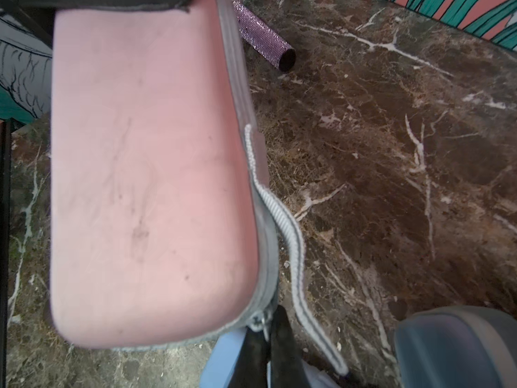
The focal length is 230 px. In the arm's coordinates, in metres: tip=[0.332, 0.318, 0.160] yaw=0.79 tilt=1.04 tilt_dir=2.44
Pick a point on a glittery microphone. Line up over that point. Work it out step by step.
Glittery microphone: pixel (263, 36)
Going straight down, the gripper lands at: (288, 334)
Error right in the picture ~ -0.018 m
Error up in the picture ~ 0.385 m
Picture right, in the arm's axes = (cos(yaw), sin(yaw)) = (cos(0.79), sin(0.79)) = (0.704, 0.710)
Picture up, in the arm's axes = (-sin(yaw), cos(yaw)) = (-0.710, 0.704)
Move = error right * picture right + error up * picture up = -0.018 * (0.704, 0.710) + 0.385 * (-0.710, 0.704) = (-0.286, 0.258) m
Target = tip + move = (0.332, 0.318) + (-0.286, 0.258) = (0.046, 0.576) m
Length of the move = sqrt((-0.286)**2 + 0.258**2) = 0.385 m
Already lined up (within 0.02 m)? 0.385 >= 0.02, so no
